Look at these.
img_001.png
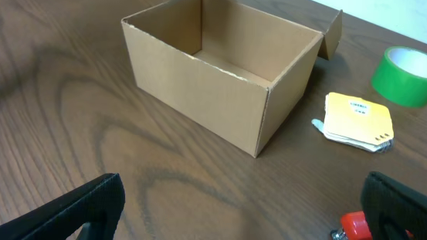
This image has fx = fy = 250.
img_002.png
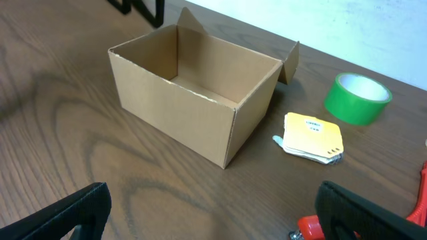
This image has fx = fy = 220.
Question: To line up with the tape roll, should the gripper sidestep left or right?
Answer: right

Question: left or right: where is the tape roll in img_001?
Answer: right

